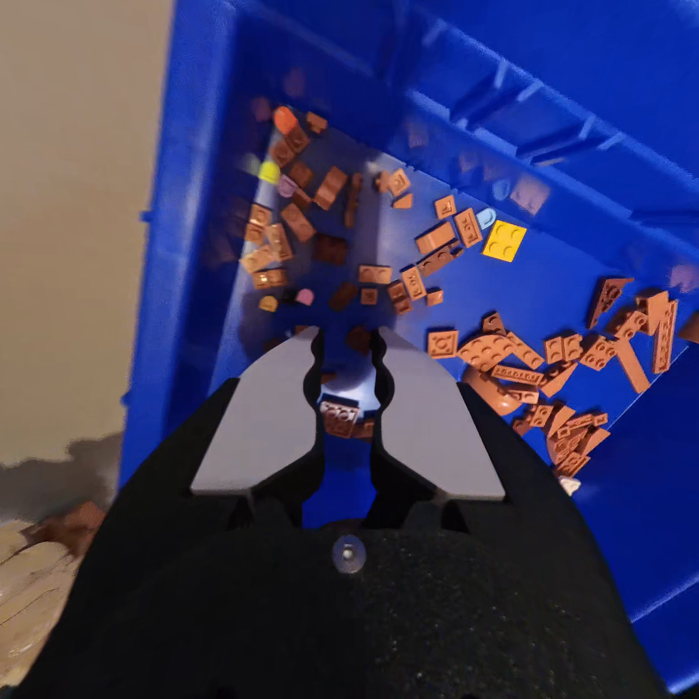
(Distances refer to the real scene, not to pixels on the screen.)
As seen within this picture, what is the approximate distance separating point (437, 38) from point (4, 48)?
0.533ft

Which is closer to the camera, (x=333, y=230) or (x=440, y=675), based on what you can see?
(x=440, y=675)

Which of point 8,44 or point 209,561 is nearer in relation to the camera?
point 209,561

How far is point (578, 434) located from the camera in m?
0.20

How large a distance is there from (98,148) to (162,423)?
0.12 metres

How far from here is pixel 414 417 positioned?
0.08 meters

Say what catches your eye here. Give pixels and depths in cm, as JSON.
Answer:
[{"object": "blue bin", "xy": [196, 189], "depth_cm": 8.9}, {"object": "yellow square plate", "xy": [505, 240], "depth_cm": 14.2}]

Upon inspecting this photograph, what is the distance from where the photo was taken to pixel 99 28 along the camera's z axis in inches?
4.27

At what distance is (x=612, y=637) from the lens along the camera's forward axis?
4.5 centimetres

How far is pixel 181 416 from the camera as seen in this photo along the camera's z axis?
0.14 m

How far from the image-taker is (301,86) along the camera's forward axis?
0.10 m

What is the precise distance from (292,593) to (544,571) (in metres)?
0.04

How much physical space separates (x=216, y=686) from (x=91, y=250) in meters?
0.17

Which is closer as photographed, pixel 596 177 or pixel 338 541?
pixel 338 541

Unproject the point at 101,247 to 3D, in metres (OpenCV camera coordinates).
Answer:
(-0.119, -0.049, 0.140)

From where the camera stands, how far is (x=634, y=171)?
74 mm

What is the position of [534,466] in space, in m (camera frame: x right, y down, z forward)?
(0.044, 0.028, 0.069)

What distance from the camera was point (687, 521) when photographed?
0.16m
